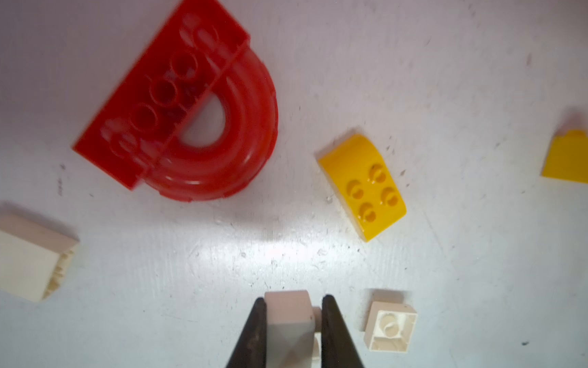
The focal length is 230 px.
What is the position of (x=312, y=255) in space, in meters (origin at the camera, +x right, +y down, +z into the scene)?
(0.012, 0.047, 0.162)

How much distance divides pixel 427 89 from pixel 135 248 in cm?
21.1

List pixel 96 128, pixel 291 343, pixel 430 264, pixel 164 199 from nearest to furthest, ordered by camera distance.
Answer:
pixel 291 343 < pixel 96 128 < pixel 164 199 < pixel 430 264

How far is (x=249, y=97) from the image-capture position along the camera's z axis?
0.124 metres

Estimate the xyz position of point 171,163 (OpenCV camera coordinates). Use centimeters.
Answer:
(-6.7, -1.1, 12.3)

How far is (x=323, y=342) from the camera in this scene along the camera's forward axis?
0.237 ft

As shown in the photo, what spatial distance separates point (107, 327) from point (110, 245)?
0.054 meters

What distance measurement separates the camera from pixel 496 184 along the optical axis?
17.6cm

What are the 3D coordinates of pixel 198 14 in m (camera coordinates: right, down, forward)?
(-0.046, -0.076, 0.107)

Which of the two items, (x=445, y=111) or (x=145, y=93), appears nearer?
(x=145, y=93)

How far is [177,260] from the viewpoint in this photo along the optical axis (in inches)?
5.76

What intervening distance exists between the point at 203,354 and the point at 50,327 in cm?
9.7

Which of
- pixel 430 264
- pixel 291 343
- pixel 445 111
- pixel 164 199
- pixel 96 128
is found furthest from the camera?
pixel 430 264

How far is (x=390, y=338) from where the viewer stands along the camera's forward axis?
0.172m

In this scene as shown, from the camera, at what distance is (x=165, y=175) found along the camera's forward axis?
0.404 ft

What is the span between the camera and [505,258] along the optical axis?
0.623 ft

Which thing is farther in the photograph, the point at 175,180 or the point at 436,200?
the point at 436,200

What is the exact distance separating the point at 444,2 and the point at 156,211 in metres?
0.216

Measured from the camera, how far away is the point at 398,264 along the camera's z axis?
174 mm

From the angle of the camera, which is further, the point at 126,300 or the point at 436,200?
the point at 436,200

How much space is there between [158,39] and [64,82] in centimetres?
6.2

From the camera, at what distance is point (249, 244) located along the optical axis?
153 mm

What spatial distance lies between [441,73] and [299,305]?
16.0 cm
